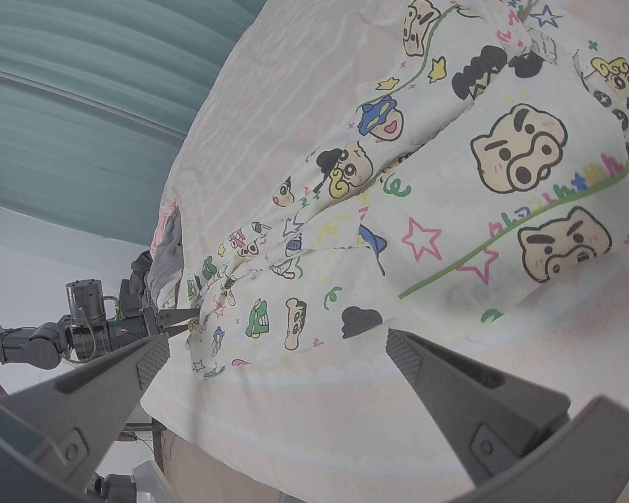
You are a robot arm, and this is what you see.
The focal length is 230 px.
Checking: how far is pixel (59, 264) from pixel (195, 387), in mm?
The distance is about 2588 millimetres.
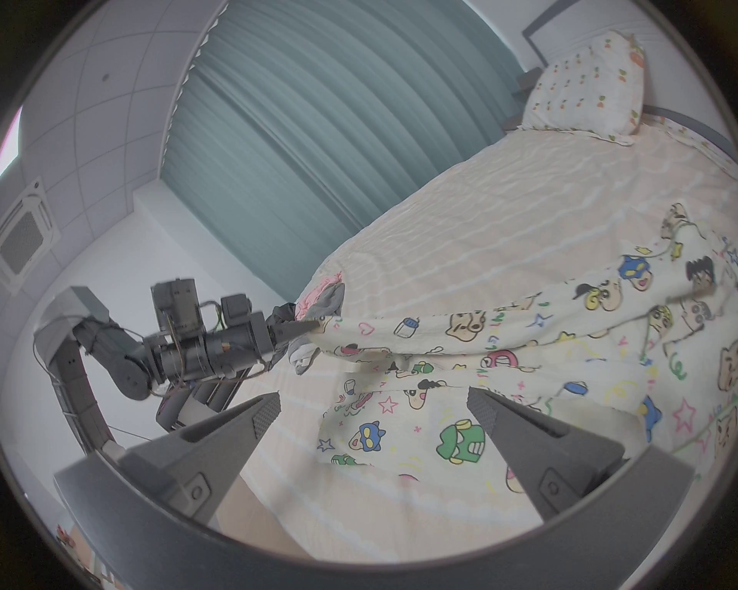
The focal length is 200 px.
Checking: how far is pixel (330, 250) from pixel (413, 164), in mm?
The distance is about 1085 millimetres.
